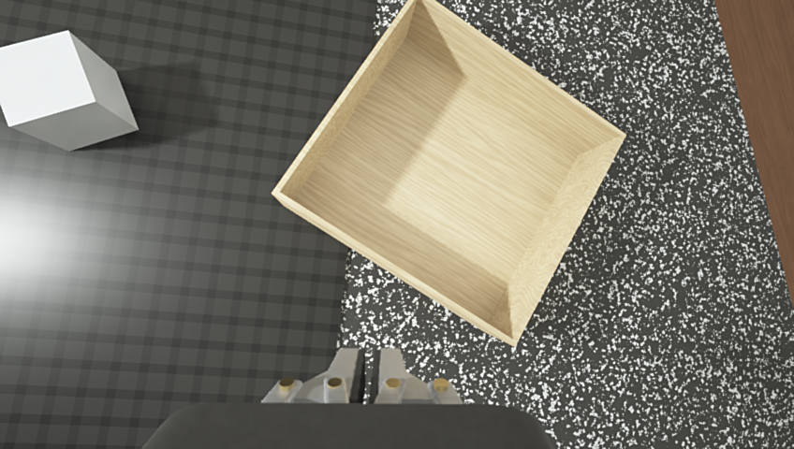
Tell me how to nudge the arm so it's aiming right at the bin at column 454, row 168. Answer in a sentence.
The lateral and vertical move bringing the gripper in line with the bin at column 454, row 168 is 0.061 m to the right and 0.058 m up.
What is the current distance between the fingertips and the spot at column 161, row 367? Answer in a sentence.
From the fingertips, the distance to the spot at column 161, row 367 comes to 0.221 m.
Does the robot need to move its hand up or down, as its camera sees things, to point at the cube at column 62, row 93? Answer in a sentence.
To point straight at the cube at column 62, row 93, the robot's hand shifts in its camera picture up.
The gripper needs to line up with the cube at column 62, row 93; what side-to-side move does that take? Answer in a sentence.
The left-right offset of the cube at column 62, row 93 with respect to the end effector is 0.207 m to the left.
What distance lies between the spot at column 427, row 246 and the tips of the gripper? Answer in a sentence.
Right now, the spot at column 427, row 246 is 0.179 m from the gripper tips.
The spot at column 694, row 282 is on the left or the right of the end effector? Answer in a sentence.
With respect to the fingers, the spot at column 694, row 282 is located on the right.
